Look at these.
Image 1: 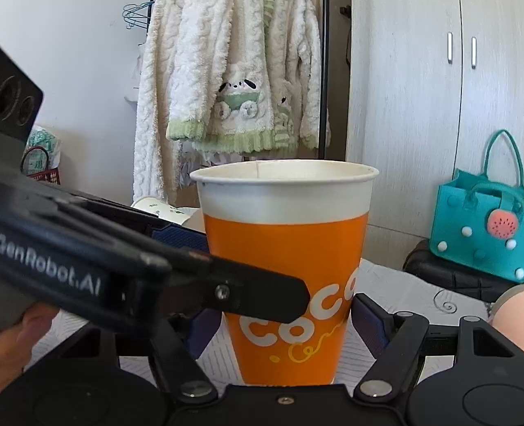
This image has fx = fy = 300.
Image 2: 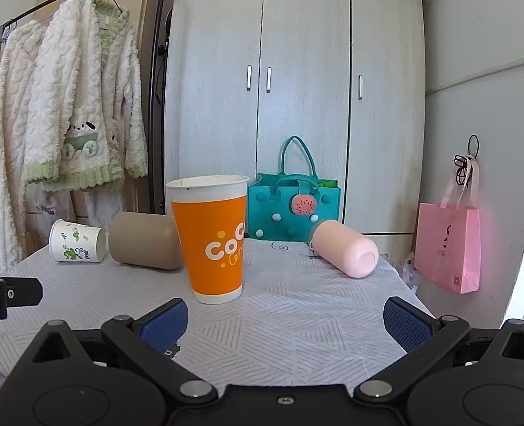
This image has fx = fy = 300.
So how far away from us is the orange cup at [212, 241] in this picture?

0.305 meters

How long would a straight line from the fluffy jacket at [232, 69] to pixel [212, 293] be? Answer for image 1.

0.731 meters

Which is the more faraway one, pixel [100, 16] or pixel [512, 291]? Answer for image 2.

pixel [100, 16]

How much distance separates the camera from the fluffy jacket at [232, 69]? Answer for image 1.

0.709 meters

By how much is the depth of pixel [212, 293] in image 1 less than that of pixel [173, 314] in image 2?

0.021 meters

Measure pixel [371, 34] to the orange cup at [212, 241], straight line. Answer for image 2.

1.145 meters

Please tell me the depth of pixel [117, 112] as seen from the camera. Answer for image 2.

0.949 meters

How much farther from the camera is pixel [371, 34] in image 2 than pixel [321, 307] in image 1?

0.908 meters

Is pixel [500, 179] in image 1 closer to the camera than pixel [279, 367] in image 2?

no

